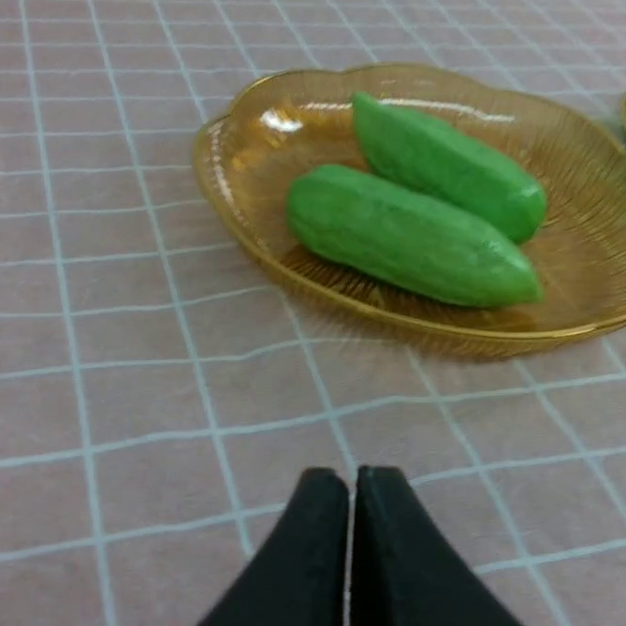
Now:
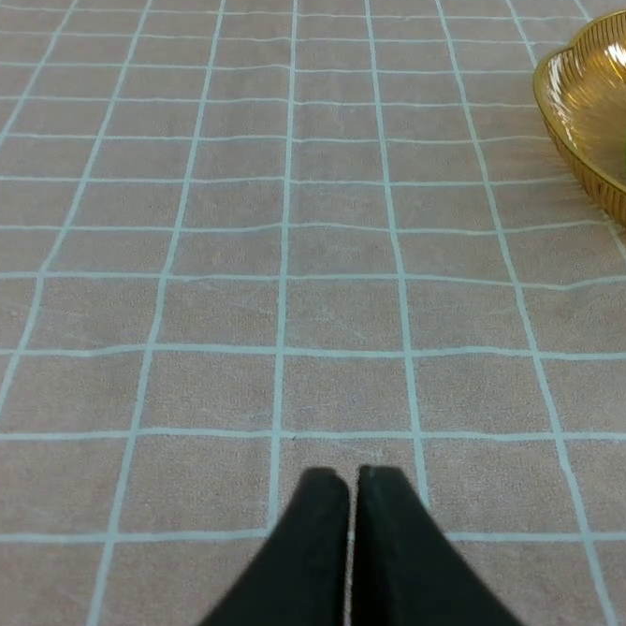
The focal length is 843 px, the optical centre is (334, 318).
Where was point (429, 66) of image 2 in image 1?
[99, 127]
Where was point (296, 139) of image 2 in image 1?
out of view
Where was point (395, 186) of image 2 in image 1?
[67, 263]
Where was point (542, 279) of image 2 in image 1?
[218, 351]
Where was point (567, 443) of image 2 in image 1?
[247, 520]
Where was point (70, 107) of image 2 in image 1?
out of view
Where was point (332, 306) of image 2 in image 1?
[4, 409]
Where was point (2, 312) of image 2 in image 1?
out of view
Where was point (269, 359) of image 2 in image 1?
out of view
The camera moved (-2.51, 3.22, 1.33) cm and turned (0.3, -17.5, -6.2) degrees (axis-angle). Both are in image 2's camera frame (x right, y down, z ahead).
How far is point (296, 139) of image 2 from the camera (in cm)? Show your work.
In image 1: out of view, so can't triangulate
Depth by eye ≈ 42.3 cm
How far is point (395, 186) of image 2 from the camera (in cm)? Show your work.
In image 1: (67, 263)
Lens distortion: small
Corrected for the turn = (67, 263) rotated by (-0.3, 17.5, 6.2) degrees = (339, 256)
Parallax in y = 256 - 186 = 70 px
Pixels from centre = 256 - 318 = -62 px
Depth = (focal length * move down - pixels from centre * move ahead) / parallax = (843 * 3.22 - (-62) * 1.33) / 70 = (2714.46 - (-82.46)) / 70 = 2796.92 / 70 = 40.0 cm
